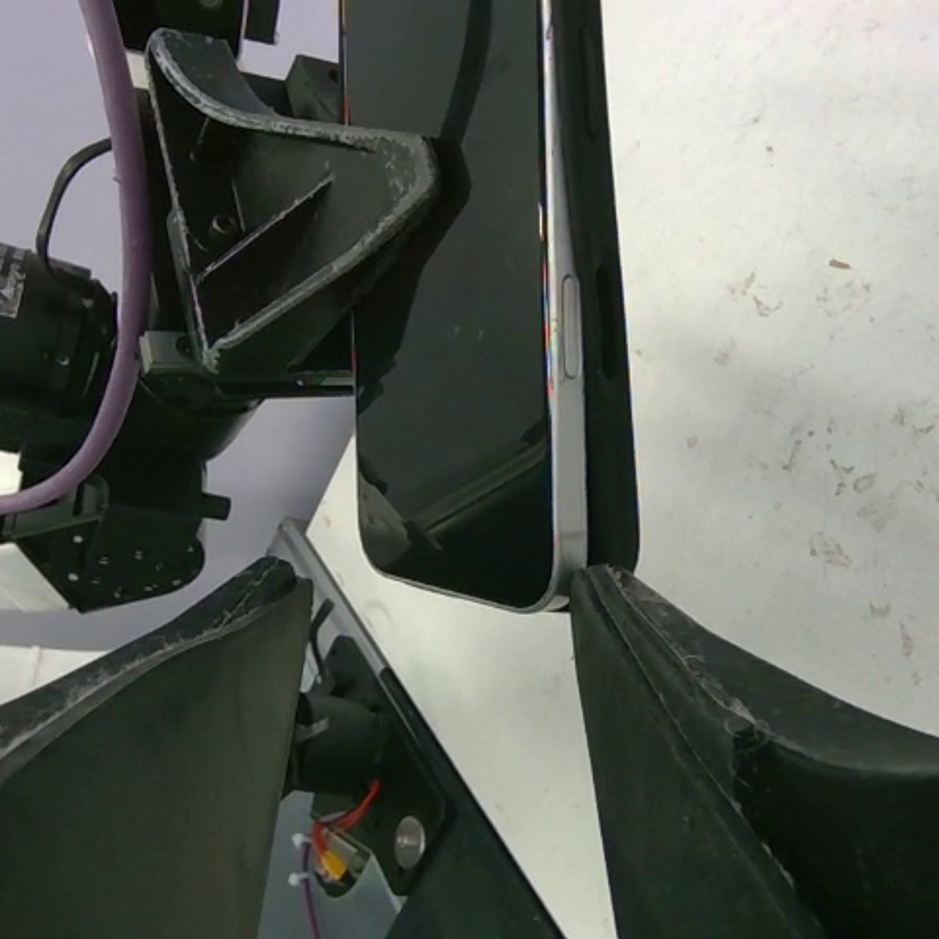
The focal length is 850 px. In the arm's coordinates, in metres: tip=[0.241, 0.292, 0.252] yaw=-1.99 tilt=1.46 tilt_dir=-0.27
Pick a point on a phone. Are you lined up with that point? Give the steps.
Phone: pixel (497, 488)
Going straight down, the gripper lands at: (512, 594)
Gap right in the picture ≈ 0.004 m
Gap up in the picture ≈ 0.019 m
Picture right, in the arm's axes = (cos(yaw), sin(yaw)) = (cos(-1.99), sin(-1.99)) = (-0.407, -0.913)
Picture up, in the arm's axes = (-sin(yaw), cos(yaw)) = (0.913, -0.407)
Move = gap right * picture right + gap up * picture up = 0.004 * (-0.407, -0.913) + 0.019 * (0.913, -0.407) = (0.016, -0.011) m
Target = tip + move = (0.241, 0.292) + (0.016, -0.011) = (0.257, 0.281) m
Distance to move = sqrt(0.016^2 + (-0.011)^2) = 0.019 m
Lined up (within 0.02 m)? 0.019 < 0.02, so yes
